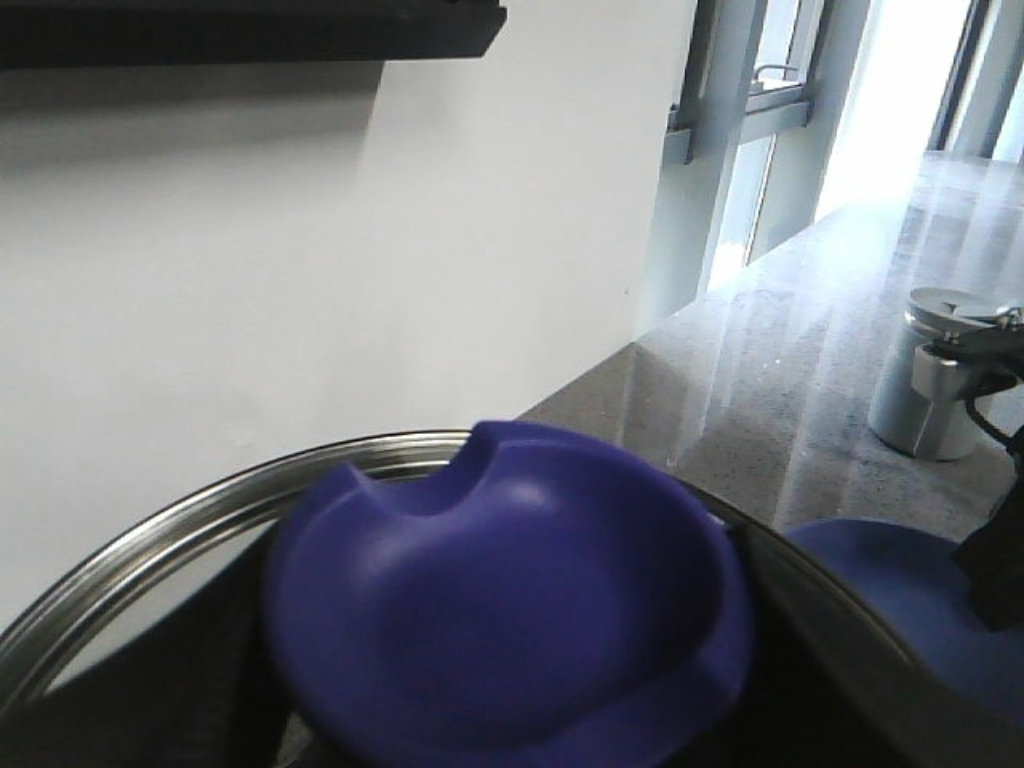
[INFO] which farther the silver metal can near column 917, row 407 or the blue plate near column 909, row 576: silver metal can
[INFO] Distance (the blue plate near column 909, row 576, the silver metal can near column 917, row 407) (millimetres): 228
